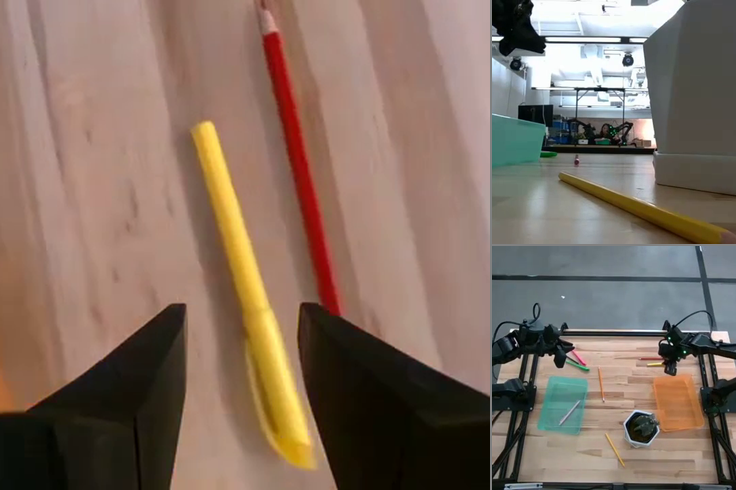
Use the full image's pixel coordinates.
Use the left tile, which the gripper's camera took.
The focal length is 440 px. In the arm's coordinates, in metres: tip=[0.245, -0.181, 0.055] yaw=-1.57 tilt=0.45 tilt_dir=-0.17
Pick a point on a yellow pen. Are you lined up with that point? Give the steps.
Yellow pen: pixel (256, 308)
Where the gripper would land: (219, 305)
Gap right in the image ≈ 0.013 m
Gap up in the image ≈ -0.001 m
Image right, in the arm's axes = (cos(yaw), sin(yaw)) = (cos(-1.57), sin(-1.57)) = (0.001, -1.000)
Image up, in the arm's axes = (-sin(yaw), cos(yaw)) = (1.000, 0.001)
Move = gap right * image right + gap up * image up = 0.013 * (0.001, -1.000) + (-0.001) * (1.000, 0.001) = (-0.001, -0.013) m
Goal = tip + move = (0.245, -0.181) + (-0.001, -0.013) = (0.244, -0.194) m
Length of the move = sqrt((-0.001)^2 + (-0.013)^2) = 0.013 m
Lined up (within 0.02 m)? 0.013 < 0.02, so yes
